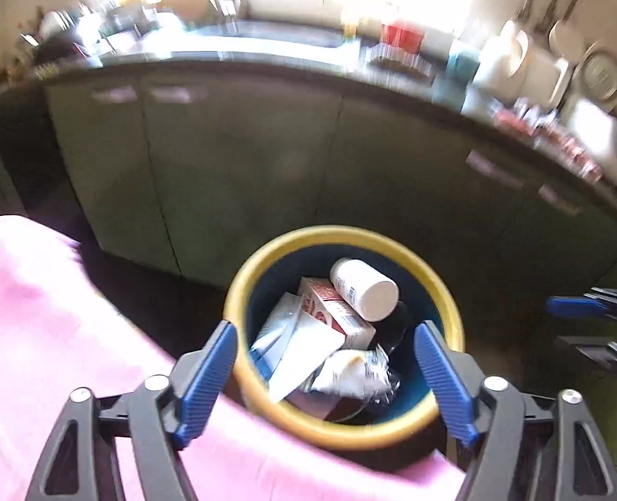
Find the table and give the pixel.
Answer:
(48, 320)

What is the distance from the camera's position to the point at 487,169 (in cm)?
43.9

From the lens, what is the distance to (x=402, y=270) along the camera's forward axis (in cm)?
32.6

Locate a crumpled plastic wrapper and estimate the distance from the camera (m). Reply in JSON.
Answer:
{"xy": [357, 372], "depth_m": 0.240}

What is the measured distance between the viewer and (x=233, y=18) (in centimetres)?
64.7

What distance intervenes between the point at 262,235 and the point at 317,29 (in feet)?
2.323

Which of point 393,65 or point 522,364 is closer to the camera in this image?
point 393,65

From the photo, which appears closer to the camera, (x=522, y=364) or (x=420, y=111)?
(x=420, y=111)

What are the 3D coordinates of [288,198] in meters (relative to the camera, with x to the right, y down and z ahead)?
(-0.042, -0.108, 0.597)

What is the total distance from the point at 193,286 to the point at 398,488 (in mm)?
911

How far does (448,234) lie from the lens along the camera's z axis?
0.580 m

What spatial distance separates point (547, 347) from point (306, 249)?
1104 millimetres

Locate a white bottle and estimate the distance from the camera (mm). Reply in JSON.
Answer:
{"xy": [366, 290], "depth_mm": 266}

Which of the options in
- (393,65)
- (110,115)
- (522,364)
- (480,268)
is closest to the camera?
(393,65)

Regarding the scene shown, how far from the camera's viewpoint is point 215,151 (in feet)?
1.770

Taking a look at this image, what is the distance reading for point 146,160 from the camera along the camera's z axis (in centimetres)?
58.1

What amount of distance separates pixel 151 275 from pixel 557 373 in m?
1.515

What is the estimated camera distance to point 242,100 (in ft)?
1.471

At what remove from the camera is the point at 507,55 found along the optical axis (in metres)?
0.522

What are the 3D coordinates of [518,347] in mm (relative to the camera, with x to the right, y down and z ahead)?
(870, 406, 919)
